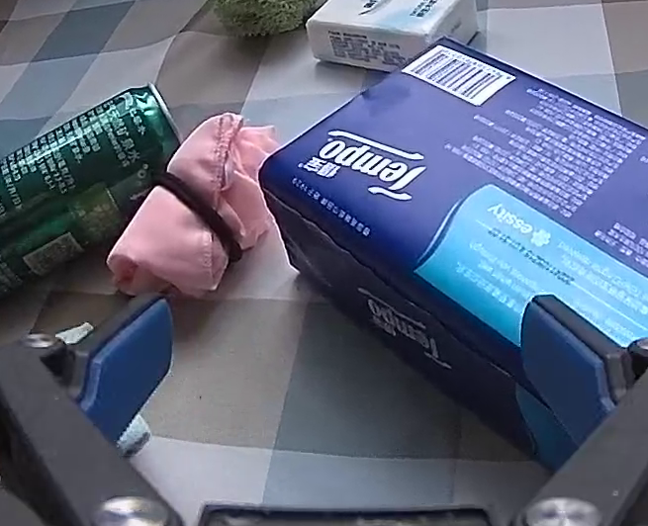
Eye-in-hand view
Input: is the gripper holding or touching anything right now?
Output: It doesn't look like it's holding anything; the jaws are open.
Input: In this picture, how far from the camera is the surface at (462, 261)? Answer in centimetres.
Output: From the lens, the surface at (462, 261) is about 20.5 centimetres away.
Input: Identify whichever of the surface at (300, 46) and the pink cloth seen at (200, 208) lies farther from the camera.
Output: When the surface at (300, 46) and the pink cloth seen at (200, 208) are compared by camera distance, the farther is the surface at (300, 46).
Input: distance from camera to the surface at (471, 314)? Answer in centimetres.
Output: The camera is separated from the surface at (471, 314) by 19.7 centimetres.
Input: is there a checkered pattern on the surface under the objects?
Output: Yes, the surface has a checkered pattern.
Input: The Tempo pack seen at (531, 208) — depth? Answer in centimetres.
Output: The Tempo pack seen at (531, 208) is at a depth of 20.9 centimetres.
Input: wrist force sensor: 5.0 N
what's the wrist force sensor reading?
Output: The wrist force sensor reads 5.0 N.
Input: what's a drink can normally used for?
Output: holding a beverage
